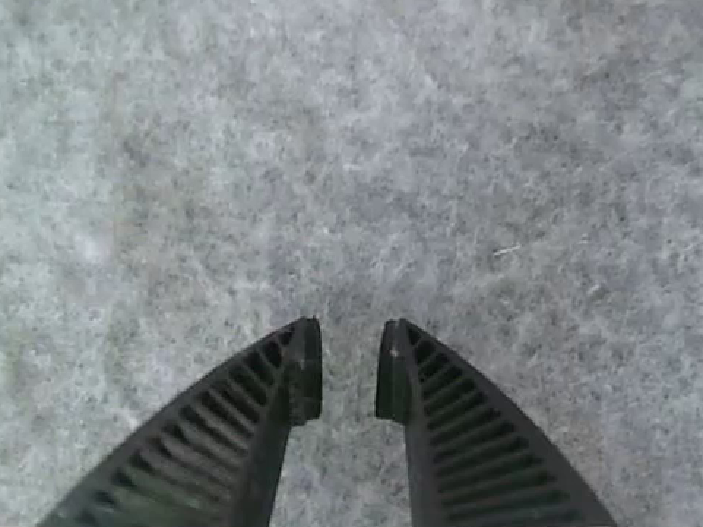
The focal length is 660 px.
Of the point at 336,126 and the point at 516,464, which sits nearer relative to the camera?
the point at 516,464

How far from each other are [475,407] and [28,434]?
0.090m

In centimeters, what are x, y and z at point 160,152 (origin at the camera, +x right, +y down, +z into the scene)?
(-4.1, -2.4, 14.2)

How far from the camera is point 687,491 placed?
14.1 cm

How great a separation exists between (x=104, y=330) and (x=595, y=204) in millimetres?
108

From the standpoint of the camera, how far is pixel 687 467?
14.1 cm

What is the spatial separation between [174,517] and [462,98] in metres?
0.102

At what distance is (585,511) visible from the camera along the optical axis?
0.278 feet

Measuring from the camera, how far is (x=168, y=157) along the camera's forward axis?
142 millimetres

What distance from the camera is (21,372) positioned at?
13.7 cm

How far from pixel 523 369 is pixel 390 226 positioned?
0.137ft

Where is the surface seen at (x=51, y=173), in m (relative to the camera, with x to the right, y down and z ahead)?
(-0.063, -0.019, 0.140)

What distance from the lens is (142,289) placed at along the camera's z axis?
0.139 meters

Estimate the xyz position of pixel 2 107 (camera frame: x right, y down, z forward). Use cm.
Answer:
(-7.4, -3.3, 14.1)

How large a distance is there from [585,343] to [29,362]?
11.6cm

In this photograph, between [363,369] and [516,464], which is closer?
[516,464]

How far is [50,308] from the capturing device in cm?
13.9

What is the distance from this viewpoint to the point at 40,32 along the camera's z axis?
0.142m

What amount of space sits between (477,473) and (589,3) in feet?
0.364

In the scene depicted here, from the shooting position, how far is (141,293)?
0.139m
